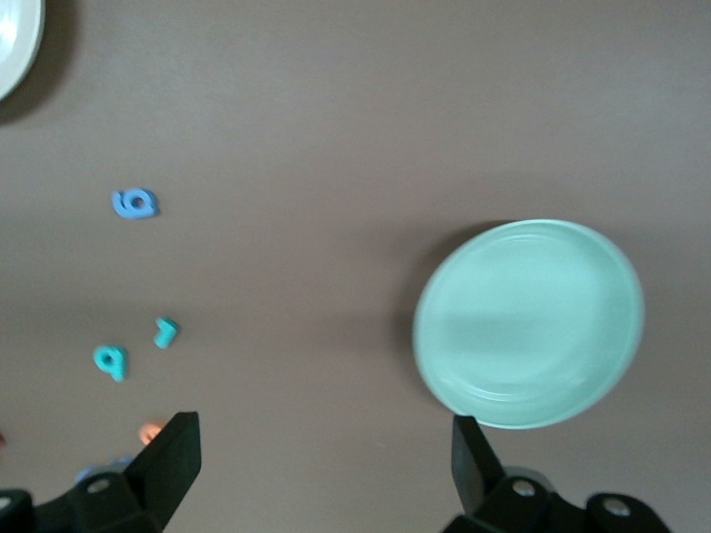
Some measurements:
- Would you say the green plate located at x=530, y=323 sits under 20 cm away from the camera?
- no
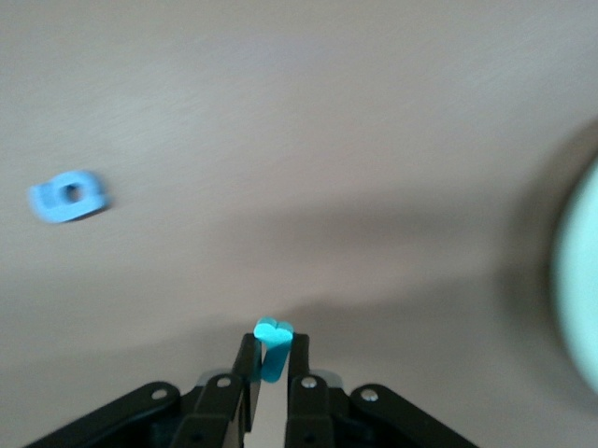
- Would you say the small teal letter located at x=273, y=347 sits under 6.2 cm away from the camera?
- no
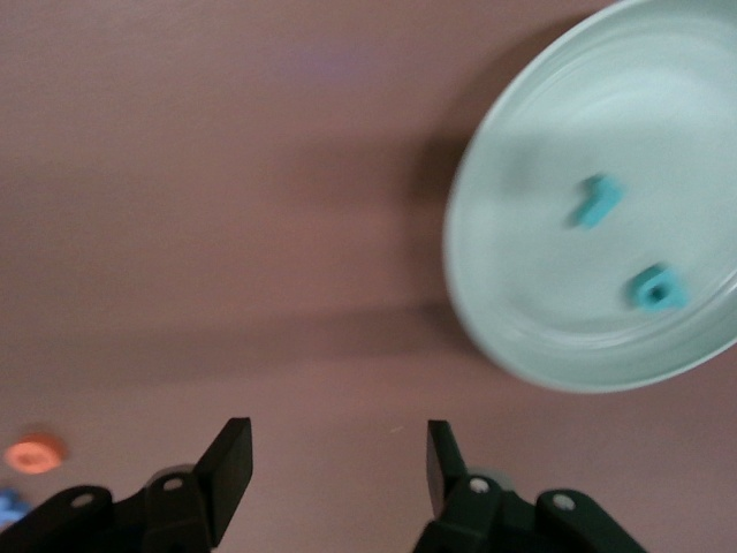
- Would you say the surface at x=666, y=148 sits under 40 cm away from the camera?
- yes
